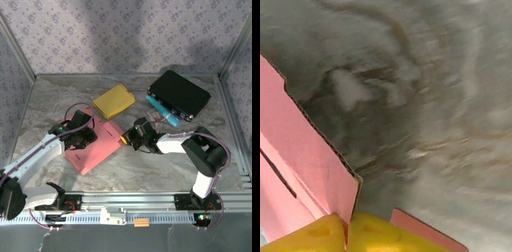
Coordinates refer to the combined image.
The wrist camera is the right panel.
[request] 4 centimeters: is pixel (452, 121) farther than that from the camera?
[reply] Yes.
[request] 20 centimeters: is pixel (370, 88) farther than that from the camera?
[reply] No.
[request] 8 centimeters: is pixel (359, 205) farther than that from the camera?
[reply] Yes.
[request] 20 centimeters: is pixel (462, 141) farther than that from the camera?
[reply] No.
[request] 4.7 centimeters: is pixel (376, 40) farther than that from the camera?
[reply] Yes.
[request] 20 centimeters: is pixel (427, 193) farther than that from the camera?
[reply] No.
